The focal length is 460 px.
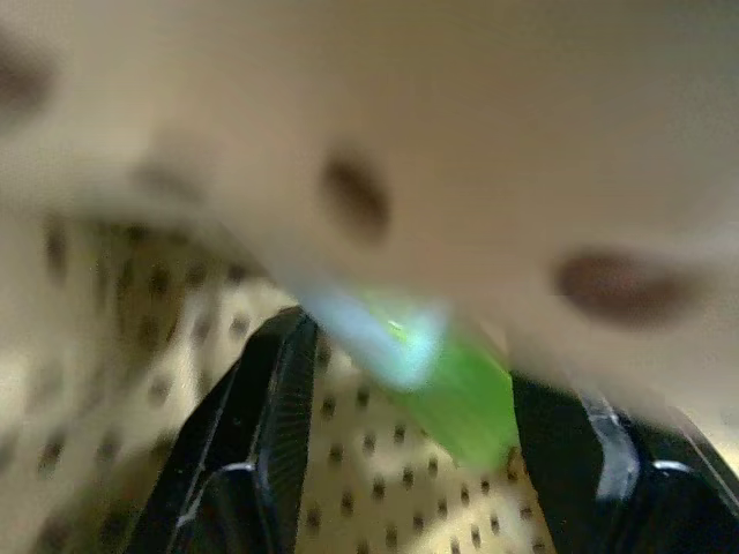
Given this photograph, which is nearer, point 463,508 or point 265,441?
point 265,441

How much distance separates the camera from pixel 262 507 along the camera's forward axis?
0.063 meters

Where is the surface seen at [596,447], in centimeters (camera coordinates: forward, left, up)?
(6.4, -3.3, -2.4)

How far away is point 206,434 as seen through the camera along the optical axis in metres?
0.064

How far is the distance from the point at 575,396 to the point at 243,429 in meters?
0.050

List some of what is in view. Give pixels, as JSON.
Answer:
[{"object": "bright green marker", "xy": [456, 397]}]

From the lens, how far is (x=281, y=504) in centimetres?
6.7

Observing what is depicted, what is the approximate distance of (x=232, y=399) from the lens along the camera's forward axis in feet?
0.224

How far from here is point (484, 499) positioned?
142mm

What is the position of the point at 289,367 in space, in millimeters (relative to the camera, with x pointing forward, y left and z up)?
(75, 12, -15)

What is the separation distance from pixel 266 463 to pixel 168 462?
13 mm

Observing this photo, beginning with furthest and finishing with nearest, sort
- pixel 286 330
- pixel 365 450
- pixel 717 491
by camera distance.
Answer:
pixel 365 450, pixel 286 330, pixel 717 491

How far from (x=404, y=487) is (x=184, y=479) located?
81 mm

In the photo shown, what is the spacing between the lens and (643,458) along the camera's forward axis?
0.061 m

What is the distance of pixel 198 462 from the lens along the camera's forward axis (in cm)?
6.2

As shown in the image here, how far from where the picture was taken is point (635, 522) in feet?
0.203

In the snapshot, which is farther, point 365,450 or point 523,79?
point 365,450
